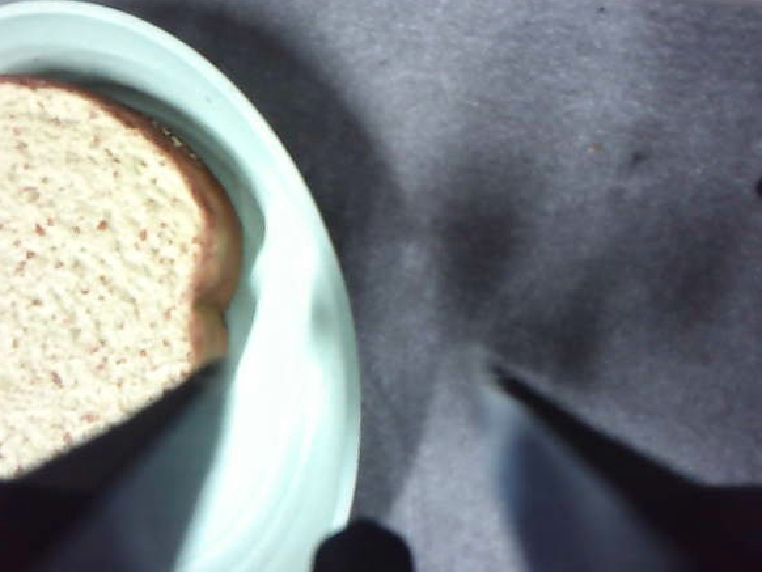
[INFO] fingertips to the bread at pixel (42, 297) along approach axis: 32 mm.
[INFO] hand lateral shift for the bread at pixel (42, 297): Left by 85 mm.
